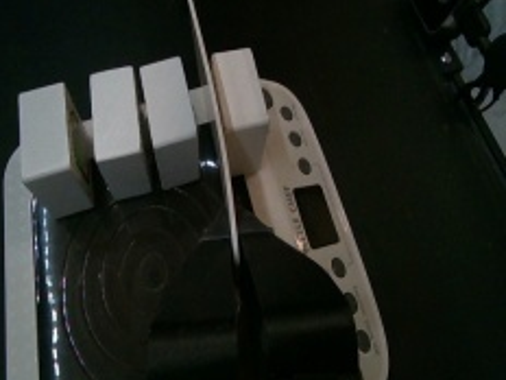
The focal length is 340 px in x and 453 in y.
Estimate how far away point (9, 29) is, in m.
0.262
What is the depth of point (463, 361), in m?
0.197
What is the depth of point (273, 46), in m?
0.272
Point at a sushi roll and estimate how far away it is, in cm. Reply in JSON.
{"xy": [116, 129], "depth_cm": 17.4}
